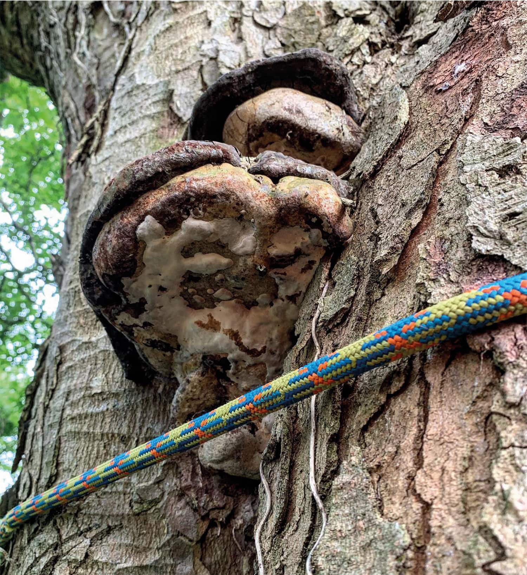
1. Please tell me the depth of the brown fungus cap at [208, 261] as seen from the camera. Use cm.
43.8
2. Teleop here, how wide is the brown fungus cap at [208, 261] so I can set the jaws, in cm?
15.5
